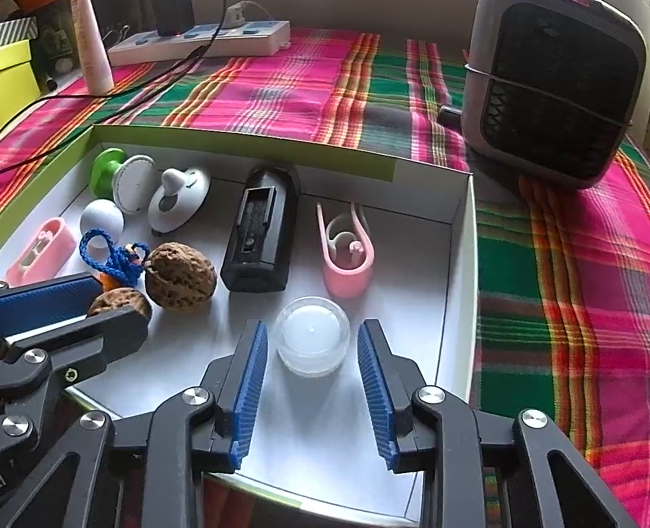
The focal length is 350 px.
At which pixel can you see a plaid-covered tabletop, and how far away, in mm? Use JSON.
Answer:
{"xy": [594, 287], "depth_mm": 154}

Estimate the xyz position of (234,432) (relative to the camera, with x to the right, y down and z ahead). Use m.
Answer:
(-0.020, 0.039, 0.072)

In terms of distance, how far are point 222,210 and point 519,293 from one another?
16.0cm

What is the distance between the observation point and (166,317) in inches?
5.63

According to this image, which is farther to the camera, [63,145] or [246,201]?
[63,145]

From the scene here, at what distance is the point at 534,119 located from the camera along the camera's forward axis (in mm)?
171

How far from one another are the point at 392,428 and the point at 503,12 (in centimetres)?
20.5

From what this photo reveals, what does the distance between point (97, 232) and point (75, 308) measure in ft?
0.12

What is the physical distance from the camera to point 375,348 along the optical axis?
101 millimetres

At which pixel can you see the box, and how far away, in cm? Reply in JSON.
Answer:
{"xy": [464, 258], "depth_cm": 13.4}

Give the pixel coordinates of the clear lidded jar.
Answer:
(312,335)

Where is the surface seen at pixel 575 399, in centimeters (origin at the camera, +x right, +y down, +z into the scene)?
(11.3, 6.3, 11.9)

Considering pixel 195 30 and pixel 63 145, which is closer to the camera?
pixel 63 145

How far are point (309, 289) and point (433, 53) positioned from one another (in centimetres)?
36.3

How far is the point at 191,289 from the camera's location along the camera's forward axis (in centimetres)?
13.1

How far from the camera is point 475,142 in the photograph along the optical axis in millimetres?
206

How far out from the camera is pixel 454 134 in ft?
0.76

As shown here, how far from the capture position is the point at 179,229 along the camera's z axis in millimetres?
173

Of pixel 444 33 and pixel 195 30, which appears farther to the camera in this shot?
pixel 444 33

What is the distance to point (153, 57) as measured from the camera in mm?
350
